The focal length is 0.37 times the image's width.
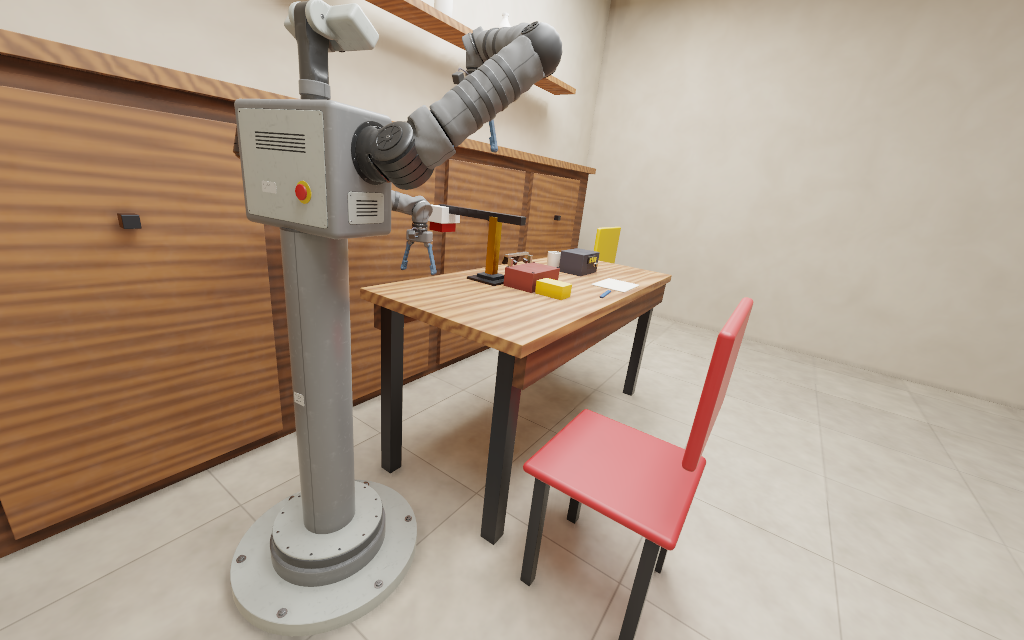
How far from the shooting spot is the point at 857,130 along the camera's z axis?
3145mm

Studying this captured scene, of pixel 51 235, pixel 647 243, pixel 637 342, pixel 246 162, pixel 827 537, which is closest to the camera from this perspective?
pixel 246 162

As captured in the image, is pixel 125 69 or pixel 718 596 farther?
pixel 718 596

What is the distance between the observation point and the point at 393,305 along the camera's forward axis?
134.4 cm

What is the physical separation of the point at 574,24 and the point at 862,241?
10.010 feet

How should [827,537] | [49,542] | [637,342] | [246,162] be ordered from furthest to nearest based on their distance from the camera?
[637,342], [827,537], [49,542], [246,162]

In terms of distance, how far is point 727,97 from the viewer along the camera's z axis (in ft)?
11.74

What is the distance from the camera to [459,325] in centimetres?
118.8

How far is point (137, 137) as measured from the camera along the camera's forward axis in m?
1.15

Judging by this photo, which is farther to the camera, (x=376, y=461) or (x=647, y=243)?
(x=647, y=243)

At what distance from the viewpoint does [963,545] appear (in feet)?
5.28

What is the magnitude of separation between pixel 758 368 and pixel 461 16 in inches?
130.54

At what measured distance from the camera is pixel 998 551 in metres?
1.60

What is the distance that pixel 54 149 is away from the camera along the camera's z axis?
1.03m

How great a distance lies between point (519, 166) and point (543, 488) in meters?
2.21

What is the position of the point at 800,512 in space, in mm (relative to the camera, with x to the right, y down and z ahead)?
(1220, 814, 1693)

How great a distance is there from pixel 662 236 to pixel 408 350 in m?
3.02

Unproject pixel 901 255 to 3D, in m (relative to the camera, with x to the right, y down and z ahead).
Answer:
(3.064, -0.507, 3.149)

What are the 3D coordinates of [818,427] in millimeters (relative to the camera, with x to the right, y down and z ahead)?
(1835, 643, 2397)

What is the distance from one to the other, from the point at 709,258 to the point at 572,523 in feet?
10.70

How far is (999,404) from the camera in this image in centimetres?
300.7

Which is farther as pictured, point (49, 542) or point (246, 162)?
point (49, 542)

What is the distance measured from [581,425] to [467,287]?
2.233 ft
